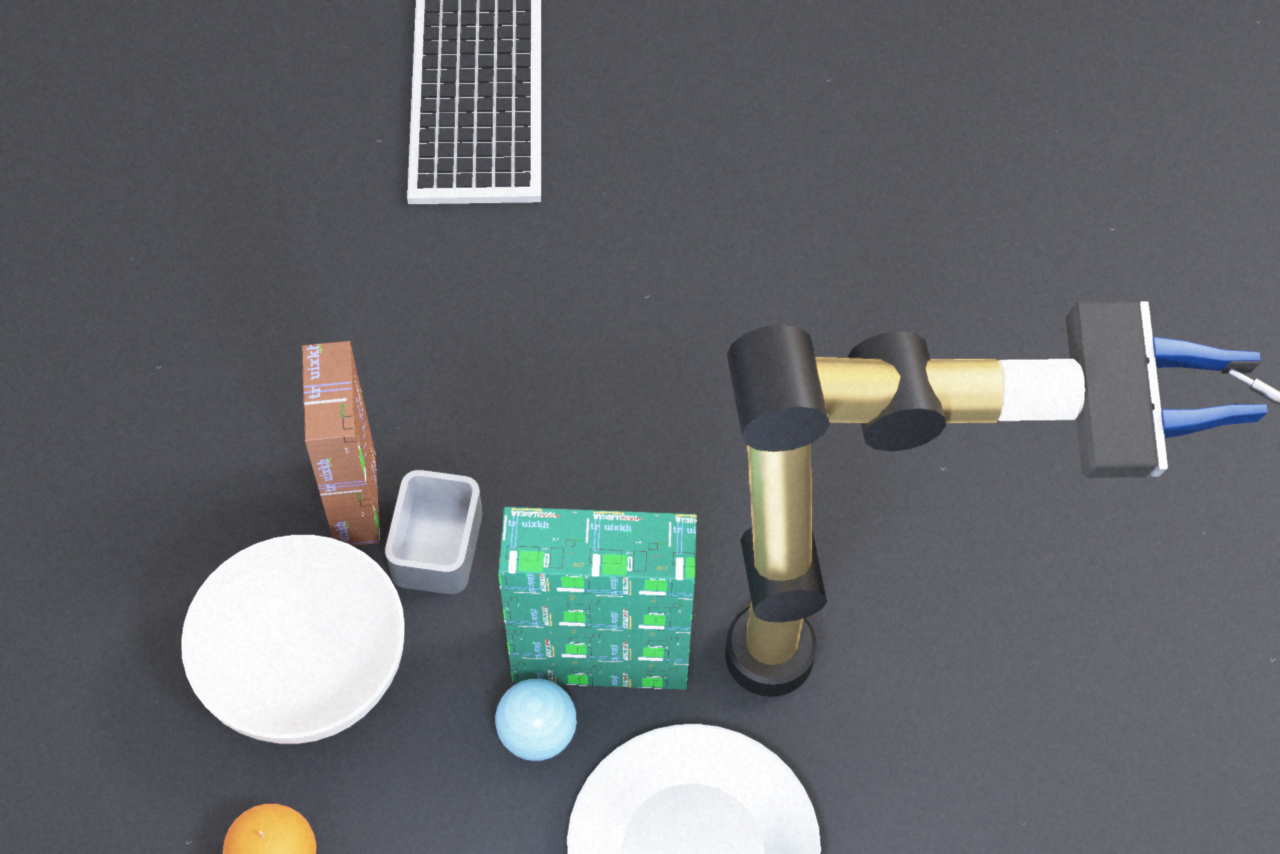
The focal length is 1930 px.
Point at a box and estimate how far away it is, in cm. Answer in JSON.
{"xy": [598, 596], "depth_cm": 148.5}
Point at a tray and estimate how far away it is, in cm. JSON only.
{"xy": [434, 532], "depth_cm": 170.8}
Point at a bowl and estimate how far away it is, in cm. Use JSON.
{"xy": [293, 639], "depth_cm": 165.4}
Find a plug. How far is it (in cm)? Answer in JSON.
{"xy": [1259, 387], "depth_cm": 134.8}
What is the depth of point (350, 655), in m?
1.65
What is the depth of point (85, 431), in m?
1.76
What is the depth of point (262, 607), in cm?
165.5
